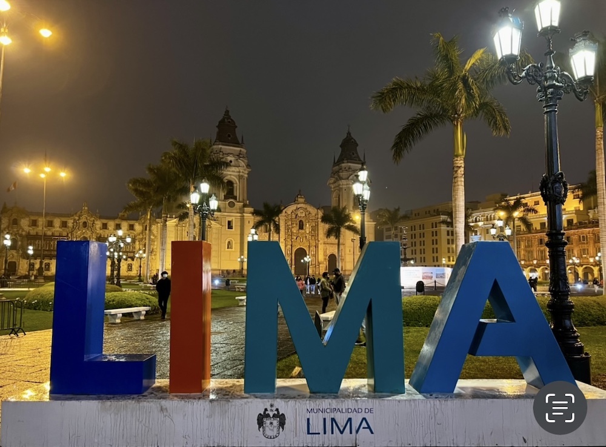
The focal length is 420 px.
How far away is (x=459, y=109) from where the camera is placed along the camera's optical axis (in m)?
14.1

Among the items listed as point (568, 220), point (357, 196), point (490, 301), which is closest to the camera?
point (490, 301)

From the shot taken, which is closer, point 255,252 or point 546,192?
point 255,252

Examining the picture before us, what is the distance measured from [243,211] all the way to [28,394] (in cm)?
6732

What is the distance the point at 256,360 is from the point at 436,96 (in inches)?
514

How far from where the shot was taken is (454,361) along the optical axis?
3916 mm

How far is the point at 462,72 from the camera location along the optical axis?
14.0 m

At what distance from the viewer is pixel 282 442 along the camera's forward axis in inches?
143

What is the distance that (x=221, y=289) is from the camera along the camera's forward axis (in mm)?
38719

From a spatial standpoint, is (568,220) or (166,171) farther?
(568,220)

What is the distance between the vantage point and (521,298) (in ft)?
13.0

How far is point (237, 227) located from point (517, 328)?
67185mm

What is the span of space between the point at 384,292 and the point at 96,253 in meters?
2.89

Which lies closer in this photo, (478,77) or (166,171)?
(478,77)

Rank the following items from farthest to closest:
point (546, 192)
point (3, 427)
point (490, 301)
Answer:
point (546, 192) → point (490, 301) → point (3, 427)

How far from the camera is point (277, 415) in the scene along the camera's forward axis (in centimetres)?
370

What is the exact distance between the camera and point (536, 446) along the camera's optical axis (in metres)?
3.61

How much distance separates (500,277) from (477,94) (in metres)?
11.1

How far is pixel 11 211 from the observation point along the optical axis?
256ft

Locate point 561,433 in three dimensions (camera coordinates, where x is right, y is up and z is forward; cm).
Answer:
(220, -179, 361)

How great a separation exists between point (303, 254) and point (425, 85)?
6087cm

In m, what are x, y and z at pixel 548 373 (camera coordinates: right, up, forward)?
(2.27, -1.39, 3.91)

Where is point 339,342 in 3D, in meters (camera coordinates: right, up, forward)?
(0.34, -1.13, 4.02)
